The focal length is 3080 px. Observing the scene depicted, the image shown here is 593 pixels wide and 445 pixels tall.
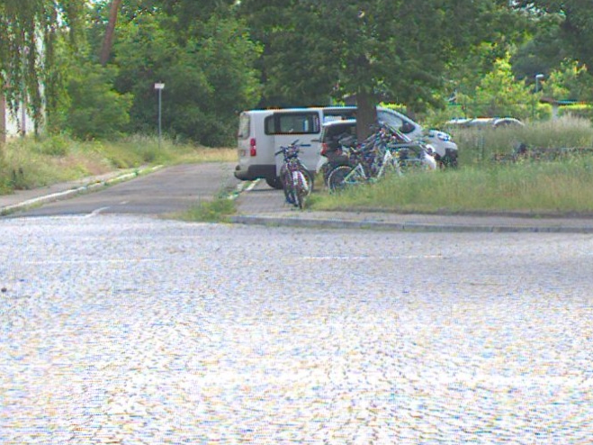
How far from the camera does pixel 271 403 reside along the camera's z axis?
16216 millimetres

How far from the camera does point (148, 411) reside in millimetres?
15858

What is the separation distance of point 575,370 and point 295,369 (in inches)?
66.3

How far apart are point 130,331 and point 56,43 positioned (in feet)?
175

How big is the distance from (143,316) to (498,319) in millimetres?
2708

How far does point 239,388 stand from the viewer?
1702cm

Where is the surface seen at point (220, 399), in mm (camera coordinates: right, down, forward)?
(-400, 930, 16401)

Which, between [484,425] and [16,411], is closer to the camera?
[484,425]

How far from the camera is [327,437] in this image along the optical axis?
14.5 meters

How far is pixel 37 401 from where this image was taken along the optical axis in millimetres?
16721

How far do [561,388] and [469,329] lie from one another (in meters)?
4.13

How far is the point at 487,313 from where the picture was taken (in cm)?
2320

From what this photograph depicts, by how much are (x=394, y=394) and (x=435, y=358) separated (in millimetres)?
2033

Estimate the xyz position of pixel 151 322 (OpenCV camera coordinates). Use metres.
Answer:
(-1.05, 0.72, 22.44)

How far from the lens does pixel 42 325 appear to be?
74.6 ft

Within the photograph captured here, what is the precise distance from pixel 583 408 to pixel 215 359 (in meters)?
3.48

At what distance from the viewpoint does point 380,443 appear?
1441 cm

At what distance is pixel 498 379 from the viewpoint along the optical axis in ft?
58.2

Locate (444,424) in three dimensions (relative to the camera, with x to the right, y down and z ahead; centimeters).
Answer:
(73, 99, 1526)
